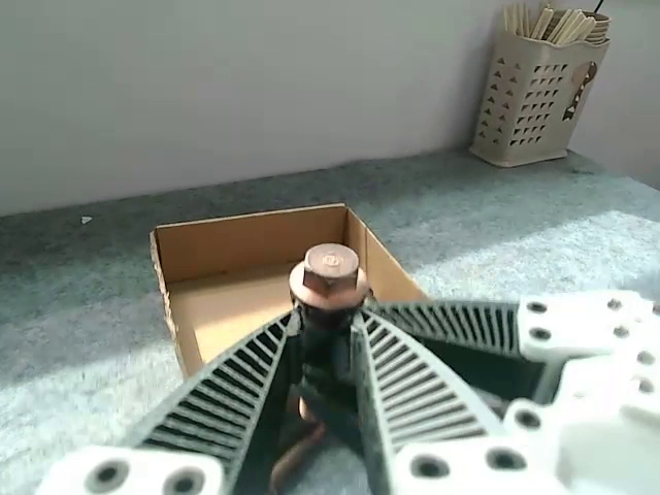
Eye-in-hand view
estimated 3D distance, the dark sleeve seen at column 327, row 340 to the spot at pixel column 604, row 67 (millimetres) = 776
the spot at pixel column 81, row 378 depth from viewpoint (millimetres) = 282
lens-to-dark sleeve seen at column 327, row 340 distance (millimetres) = 128
the spot at pixel column 14, row 234 observed depth (millimetres) = 398
the spot at pixel column 106, row 152 observed depth (millimetres) = 436
true distance the spot at pixel column 420, row 327 to the spot at pixel column 81, row 378 (millimetres) = 231
closest between the spot at pixel column 604, row 67 and the spot at pixel column 316, row 145 = spot at pixel column 316, row 145
